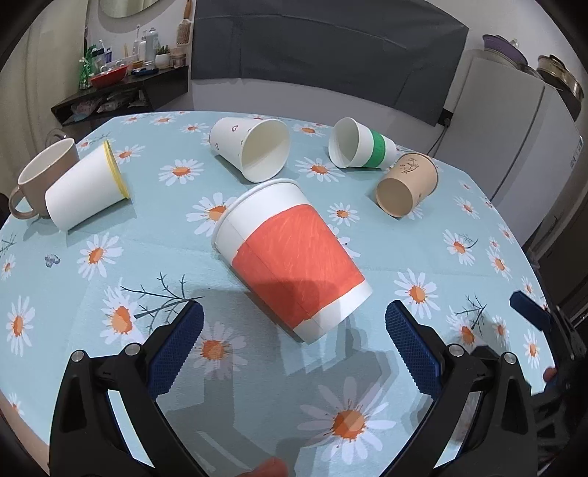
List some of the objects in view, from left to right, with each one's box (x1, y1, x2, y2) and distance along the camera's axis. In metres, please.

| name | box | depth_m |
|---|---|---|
| black wall shelf | [51, 66, 188, 125] | 0.574 |
| white paper cup | [209, 117, 290, 182] | 0.248 |
| white and red paper cup | [212, 179, 372, 343] | 0.121 |
| white paper cup | [329, 117, 398, 170] | 0.297 |
| brown paper cup | [376, 153, 438, 218] | 0.231 |

